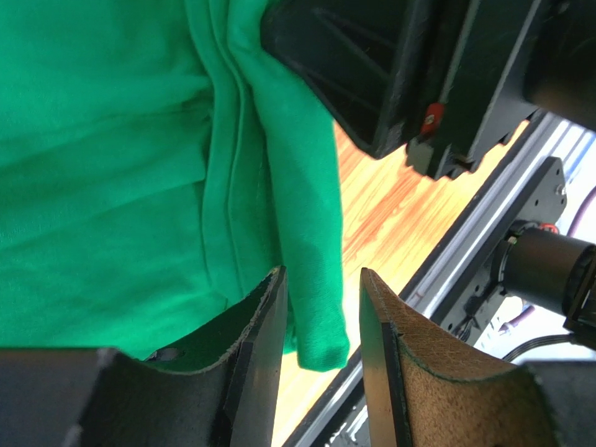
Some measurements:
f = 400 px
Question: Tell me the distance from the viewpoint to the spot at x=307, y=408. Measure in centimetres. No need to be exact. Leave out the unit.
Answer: 26

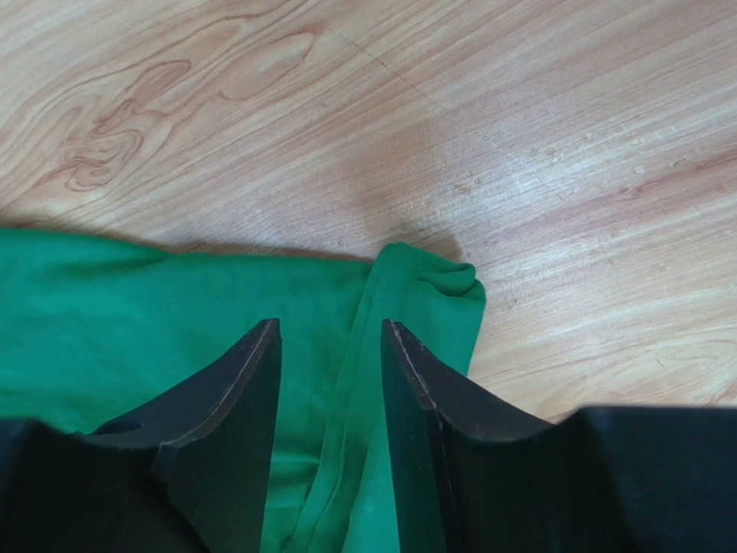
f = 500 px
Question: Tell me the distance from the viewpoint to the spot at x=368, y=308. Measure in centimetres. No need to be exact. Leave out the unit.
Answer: 22

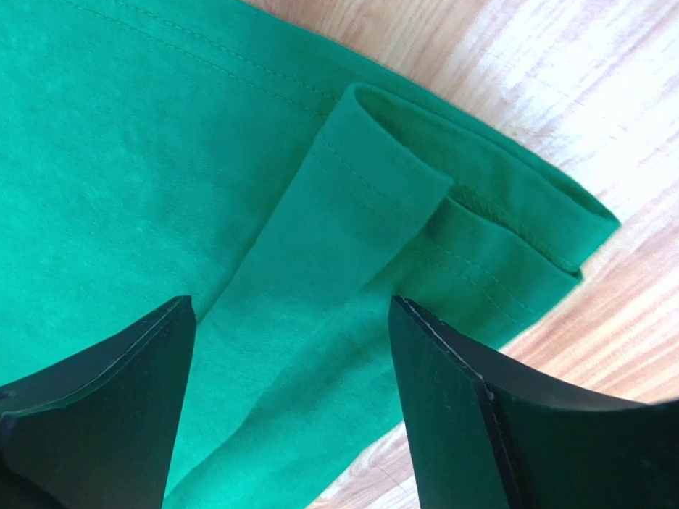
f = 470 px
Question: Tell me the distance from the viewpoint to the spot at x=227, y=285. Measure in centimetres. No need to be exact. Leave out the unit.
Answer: 17

